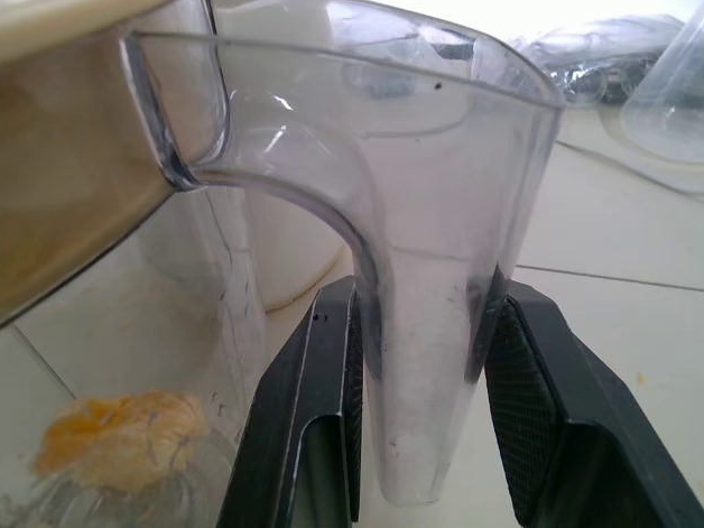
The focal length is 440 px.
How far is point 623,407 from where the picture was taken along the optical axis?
0.062m

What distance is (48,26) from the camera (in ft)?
0.295

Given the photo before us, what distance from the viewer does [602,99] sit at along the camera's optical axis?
17.84 inches

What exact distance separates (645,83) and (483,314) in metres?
0.432

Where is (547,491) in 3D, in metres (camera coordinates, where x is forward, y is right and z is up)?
(0.064, 0.028, -0.033)

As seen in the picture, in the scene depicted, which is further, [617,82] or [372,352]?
[617,82]

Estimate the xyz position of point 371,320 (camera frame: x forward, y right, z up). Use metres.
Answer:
(0.083, 0.004, -0.011)

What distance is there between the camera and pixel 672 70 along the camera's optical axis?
0.379 metres

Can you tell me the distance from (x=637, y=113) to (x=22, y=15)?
1.569ft

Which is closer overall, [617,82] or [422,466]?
[422,466]

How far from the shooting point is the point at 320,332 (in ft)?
0.236

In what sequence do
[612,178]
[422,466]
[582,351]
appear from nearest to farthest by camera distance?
[582,351] → [422,466] → [612,178]

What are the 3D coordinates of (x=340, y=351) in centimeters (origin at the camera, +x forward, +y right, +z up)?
(6.9, -0.2, -1.4)

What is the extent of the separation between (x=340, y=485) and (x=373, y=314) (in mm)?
30

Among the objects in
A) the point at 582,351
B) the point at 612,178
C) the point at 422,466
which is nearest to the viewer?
the point at 582,351

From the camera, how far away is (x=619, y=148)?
0.384 metres

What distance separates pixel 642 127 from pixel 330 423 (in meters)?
0.472

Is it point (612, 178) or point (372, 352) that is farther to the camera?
point (612, 178)

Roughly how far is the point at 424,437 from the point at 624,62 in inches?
19.55

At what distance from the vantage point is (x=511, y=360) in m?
0.073

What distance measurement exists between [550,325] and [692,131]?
0.453 metres

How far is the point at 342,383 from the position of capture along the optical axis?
64mm

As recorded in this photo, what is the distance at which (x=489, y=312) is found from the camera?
0.080 metres
